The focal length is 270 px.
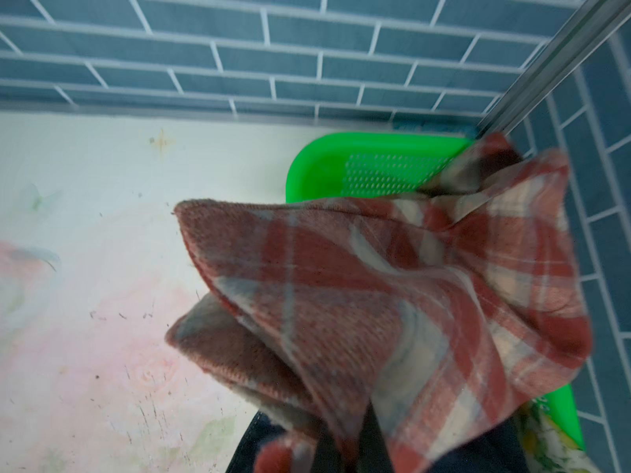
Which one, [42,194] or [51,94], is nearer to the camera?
[42,194]

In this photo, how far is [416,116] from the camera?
16.86 inches

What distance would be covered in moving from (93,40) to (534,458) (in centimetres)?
62.4

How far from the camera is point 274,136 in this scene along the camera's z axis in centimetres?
40.3

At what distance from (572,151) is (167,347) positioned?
1.803 ft

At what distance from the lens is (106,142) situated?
1.269ft

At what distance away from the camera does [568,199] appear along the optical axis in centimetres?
32.0

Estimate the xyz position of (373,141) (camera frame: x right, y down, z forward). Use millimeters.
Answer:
(67, -100, 297)

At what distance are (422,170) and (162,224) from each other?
333mm

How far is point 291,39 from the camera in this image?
32.1cm

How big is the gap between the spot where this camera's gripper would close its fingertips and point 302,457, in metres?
0.04

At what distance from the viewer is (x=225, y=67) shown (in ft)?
1.18

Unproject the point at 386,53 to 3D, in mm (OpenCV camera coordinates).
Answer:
(91, -214, 332)

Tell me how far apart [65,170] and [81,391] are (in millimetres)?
247

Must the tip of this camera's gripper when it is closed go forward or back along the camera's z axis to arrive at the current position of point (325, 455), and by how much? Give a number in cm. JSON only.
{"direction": "back", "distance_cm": 3.0}

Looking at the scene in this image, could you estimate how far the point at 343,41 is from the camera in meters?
0.32

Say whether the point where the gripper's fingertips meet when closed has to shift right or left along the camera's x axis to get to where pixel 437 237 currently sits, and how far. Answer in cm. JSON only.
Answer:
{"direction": "right", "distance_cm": 12.5}

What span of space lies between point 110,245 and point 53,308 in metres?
0.08

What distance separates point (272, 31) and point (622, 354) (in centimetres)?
52.3

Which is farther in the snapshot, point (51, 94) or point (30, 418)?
point (51, 94)

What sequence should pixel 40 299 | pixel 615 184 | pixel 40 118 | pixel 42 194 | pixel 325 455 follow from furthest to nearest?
pixel 40 118 → pixel 42 194 → pixel 40 299 → pixel 615 184 → pixel 325 455

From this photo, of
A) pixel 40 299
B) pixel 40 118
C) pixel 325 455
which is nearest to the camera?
pixel 325 455

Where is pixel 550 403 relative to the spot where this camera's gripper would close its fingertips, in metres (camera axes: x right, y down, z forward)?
(0.225, 0.103, 0.143)

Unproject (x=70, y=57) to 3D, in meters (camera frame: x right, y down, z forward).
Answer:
(-0.289, -0.200, 0.363)

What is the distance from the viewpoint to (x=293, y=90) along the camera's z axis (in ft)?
1.27

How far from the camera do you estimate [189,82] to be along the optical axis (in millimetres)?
384

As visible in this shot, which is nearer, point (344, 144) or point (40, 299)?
point (344, 144)
